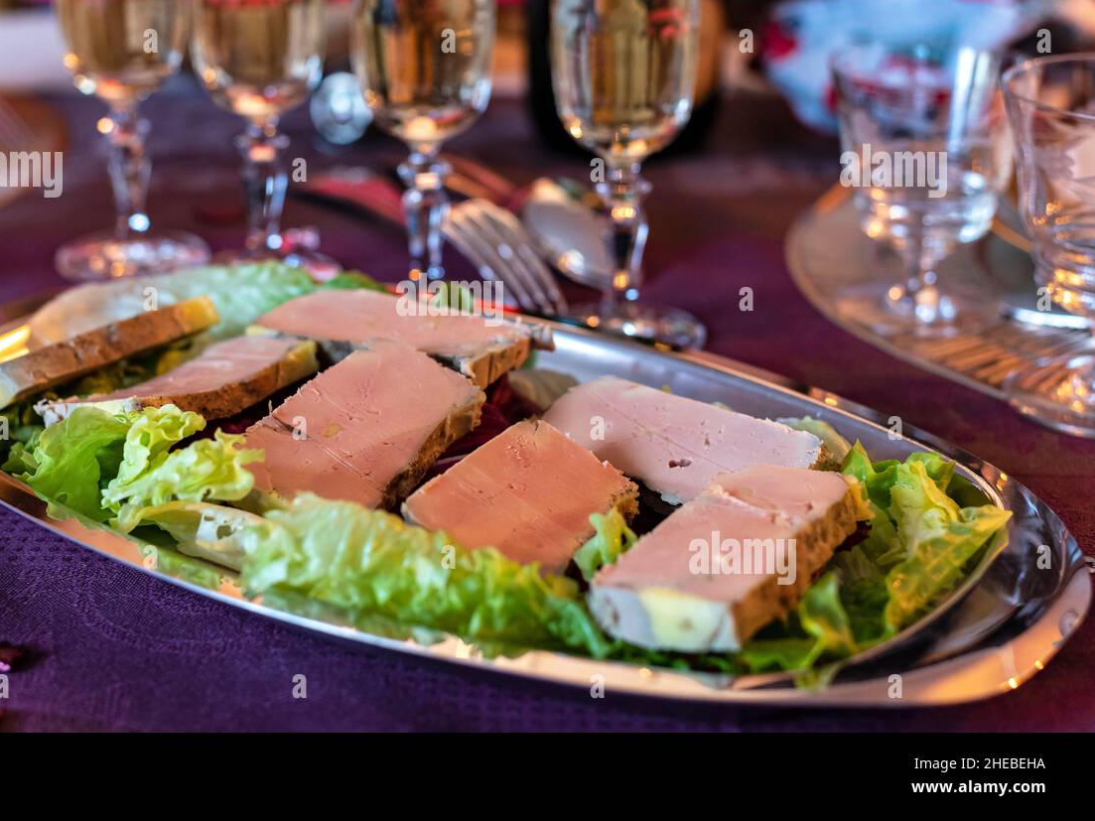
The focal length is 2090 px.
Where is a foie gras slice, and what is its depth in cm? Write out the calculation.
Position in the image: (409, 330)
Opposite edges: (261, 317), (551, 347)
Span in pixels = sqrt((551 - 261)**2 + (347 - 317)**2) = 292 px
True span ~ 10.0 cm
Distance = focal length * true span / span in pixels = 2090 * 10.0 / 292 = 71.6 cm
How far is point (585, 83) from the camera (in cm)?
80.7
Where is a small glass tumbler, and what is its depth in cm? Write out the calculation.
Position in the image: (919, 175)
Opposite edges: (919, 46), (922, 335)
Span in pixels = sqrt((922 - 919)**2 + (335 - 46)**2) = 289 px
True span ~ 11.7 cm
Distance = focal length * true span / span in pixels = 2090 * 11.7 / 289 = 84.6 cm
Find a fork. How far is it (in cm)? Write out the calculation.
Position in the image: (504, 254)
Opposite edges: (455, 205), (564, 315)
Span in pixels = sqrt((564 - 455)**2 + (315 - 205)**2) = 155 px
True span ~ 6.5 cm
Distance = focal length * true span / span in pixels = 2090 * 6.5 / 155 = 87.6 cm
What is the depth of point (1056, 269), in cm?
73.1
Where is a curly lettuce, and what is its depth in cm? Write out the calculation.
Position in the image: (414, 577)
Opposite edges: (235, 531), (613, 641)
Span in pixels = sqrt((613 - 235)**2 + (641 - 531)**2) = 394 px
True span ~ 10.9 cm
Distance = focal length * true span / span in pixels = 2090 * 10.9 / 394 = 57.8 cm
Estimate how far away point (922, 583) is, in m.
0.589
